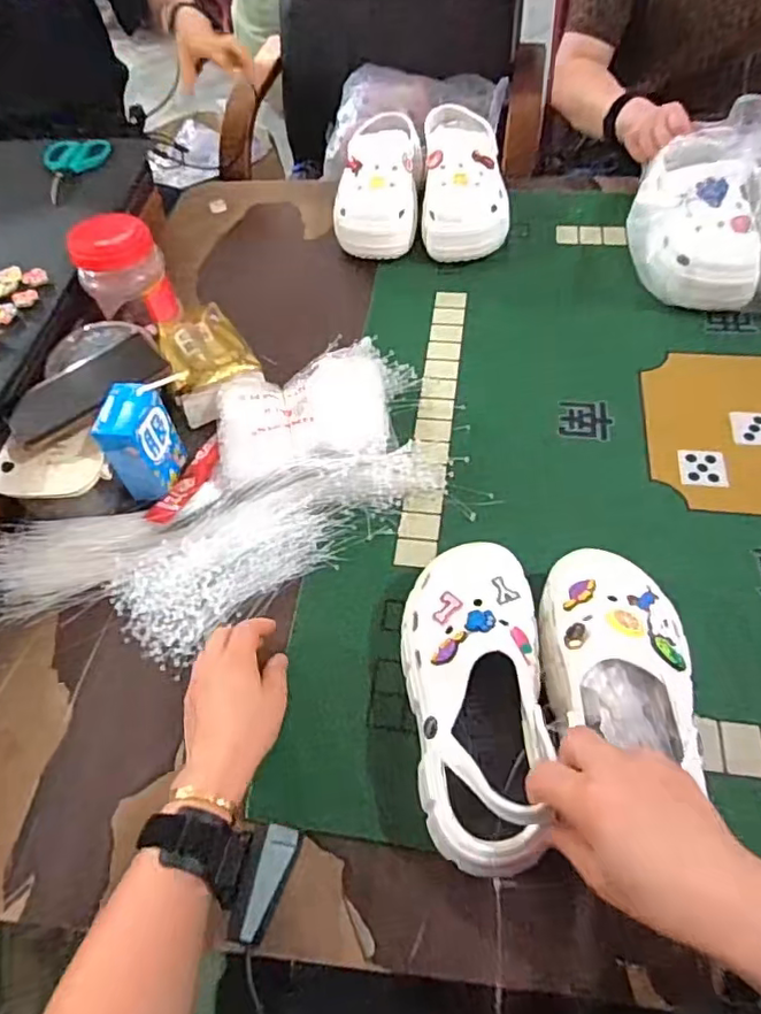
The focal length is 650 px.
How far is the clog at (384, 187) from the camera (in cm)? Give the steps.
Edge pixels: (387, 111), (372, 260)
Physical size parallel to the image plane: about 20.5 cm
Size in the image = sqrt((387 - 372)^2 + (260 - 111)^2) = 150 px
Depth = focal length * physical size / size in the image = 650 * 20.5 / 150 = 88.8 cm
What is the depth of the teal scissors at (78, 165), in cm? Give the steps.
Edge pixels: (50, 194), (111, 144)
Physical size parallel to the image plane: about 10.5 cm
Size in the image = sqrt((111 - 50)^2 + (194 - 144)^2) = 79 px
Depth = focal length * physical size / size in the image = 650 * 10.5 / 79 = 86.4 cm
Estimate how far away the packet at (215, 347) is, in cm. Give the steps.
Edge pixels: (170, 368), (242, 337)
Physical size parallel to the image plane: about 8.8 cm
Size in the image = sqrt((242 - 170)^2 + (368 - 337)^2) = 78 px
Depth = focal length * physical size / size in the image = 650 * 8.8 / 78 = 73.3 cm
